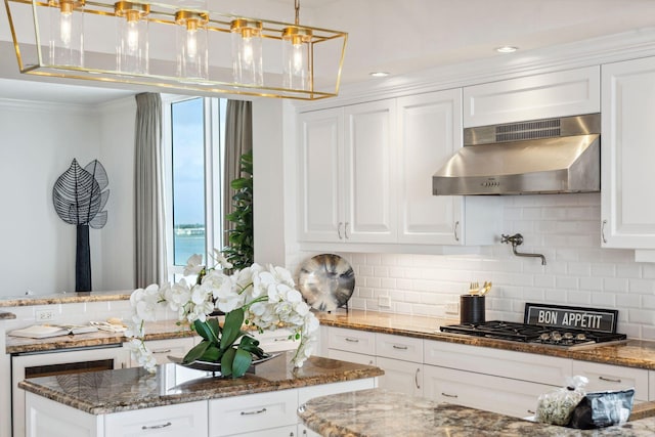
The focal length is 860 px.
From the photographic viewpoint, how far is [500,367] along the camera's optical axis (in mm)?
4590

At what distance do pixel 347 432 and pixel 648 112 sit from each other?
273 cm

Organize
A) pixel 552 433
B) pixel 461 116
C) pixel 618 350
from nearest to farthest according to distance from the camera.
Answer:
pixel 552 433
pixel 618 350
pixel 461 116

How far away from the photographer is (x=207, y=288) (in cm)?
336

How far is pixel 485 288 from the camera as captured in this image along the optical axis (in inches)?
210

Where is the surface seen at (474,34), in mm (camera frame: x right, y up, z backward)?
(799, 1002, -4672)

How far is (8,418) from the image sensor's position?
4699 millimetres

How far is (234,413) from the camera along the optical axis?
3.37m

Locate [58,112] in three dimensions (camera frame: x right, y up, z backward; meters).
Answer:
(-3.07, 1.22, -9.81)

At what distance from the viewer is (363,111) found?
5816mm

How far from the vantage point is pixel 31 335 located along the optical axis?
16.3ft

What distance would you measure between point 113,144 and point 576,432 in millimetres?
8399

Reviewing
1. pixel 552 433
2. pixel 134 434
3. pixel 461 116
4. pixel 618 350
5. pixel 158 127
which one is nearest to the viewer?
pixel 552 433

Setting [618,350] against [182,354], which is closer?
[618,350]

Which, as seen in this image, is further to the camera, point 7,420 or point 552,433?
point 7,420

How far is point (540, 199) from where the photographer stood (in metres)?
5.11

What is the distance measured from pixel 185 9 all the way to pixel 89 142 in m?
7.43

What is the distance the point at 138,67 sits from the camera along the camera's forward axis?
2936 mm

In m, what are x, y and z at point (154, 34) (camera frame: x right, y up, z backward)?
(-1.02, 1.08, -5.05)

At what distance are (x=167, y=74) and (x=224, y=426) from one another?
2800 mm

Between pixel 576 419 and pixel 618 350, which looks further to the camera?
pixel 618 350

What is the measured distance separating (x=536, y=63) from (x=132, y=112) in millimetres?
5759

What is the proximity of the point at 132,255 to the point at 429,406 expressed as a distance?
7.49 meters
